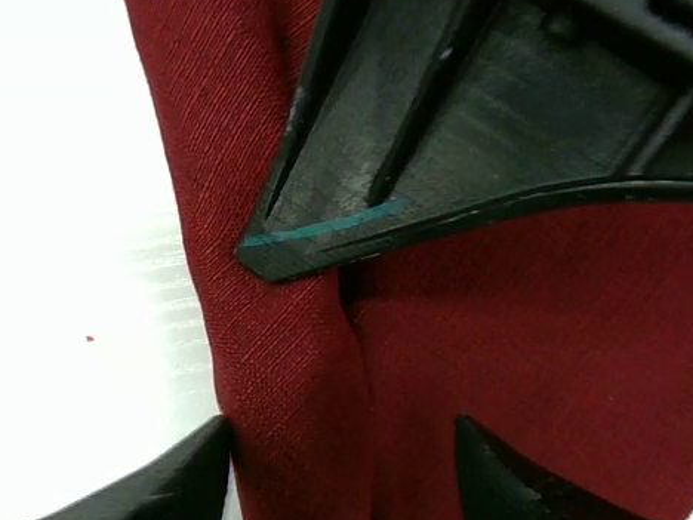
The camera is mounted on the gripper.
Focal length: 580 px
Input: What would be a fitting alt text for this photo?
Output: A black plastic part with a teal streak lies over dark red fabric beside a bright white surface.
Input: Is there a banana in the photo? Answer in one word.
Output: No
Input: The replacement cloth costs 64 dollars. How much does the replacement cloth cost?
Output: 64 dollars
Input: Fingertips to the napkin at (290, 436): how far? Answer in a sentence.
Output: The napkin at (290, 436) is 14 mm away.
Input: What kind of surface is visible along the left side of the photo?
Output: It is a plain, bright white surface.
